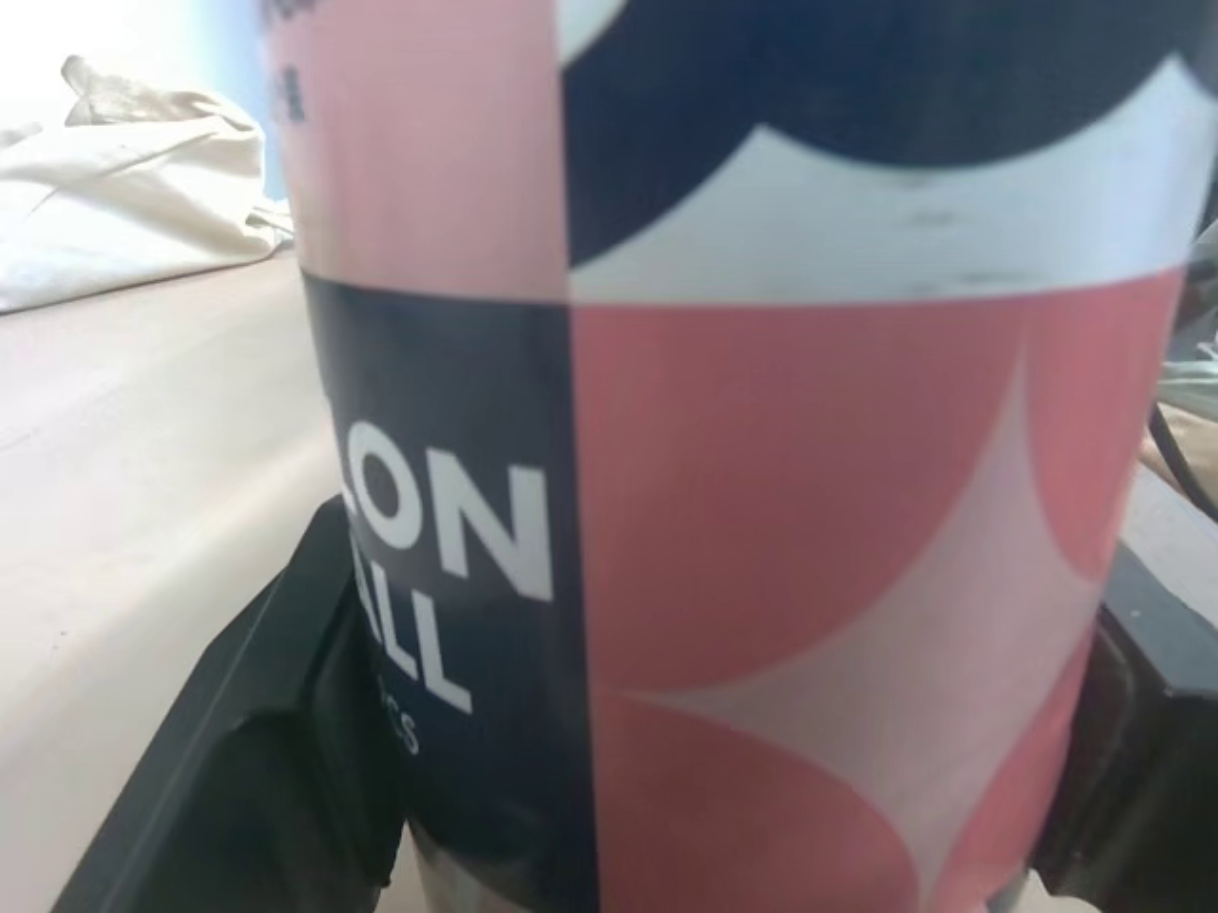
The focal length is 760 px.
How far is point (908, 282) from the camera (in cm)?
4.2
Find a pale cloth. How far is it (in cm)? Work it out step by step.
Location: (141, 191)
Endpoints: (106, 76), (148, 280)
Apparent span = √((148 - 106)² + (280 - 76)²) = 208 px
Real span ≈ 12.9 cm
Distance from the camera = focal length × real span / apparent span = 760 × 12.9 / 208 = 47.1 cm
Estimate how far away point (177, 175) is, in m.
0.490
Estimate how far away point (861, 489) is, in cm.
4.6
